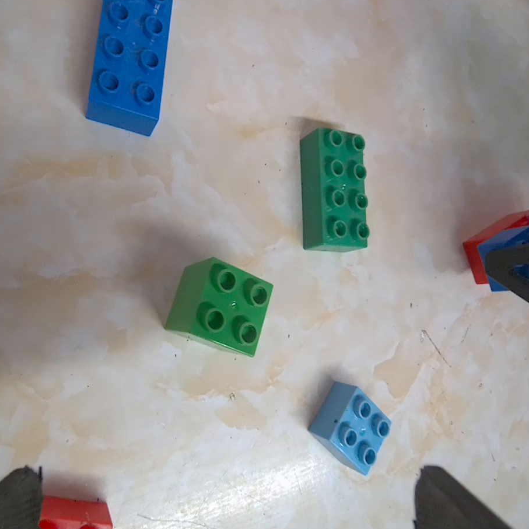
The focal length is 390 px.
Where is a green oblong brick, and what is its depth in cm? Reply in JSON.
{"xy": [335, 190], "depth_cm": 21.5}
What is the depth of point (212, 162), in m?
0.210
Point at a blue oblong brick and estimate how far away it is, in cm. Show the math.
Pixel: (128, 49)
Edge pixels: (96, 45), (166, 56)
Size in the image = √((166 - 96)² + (56 - 45)²) = 71 px
Real size ≈ 3.2 cm
Depth = focal length × real size / size in the image = 390 × 3.2 / 71 = 17.6 cm
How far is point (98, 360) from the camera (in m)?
0.177
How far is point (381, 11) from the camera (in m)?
0.275
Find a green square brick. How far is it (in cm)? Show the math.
Pixel: (220, 305)
Edge pixels: (208, 342), (234, 266)
Size in the image = √((234 - 208)² + (342 - 266)²) = 80 px
Real size ≈ 3.2 cm
Depth = focal length × real size / size in the image = 390 × 3.2 / 80 = 15.6 cm
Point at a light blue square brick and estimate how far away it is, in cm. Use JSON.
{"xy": [350, 429], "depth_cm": 20.2}
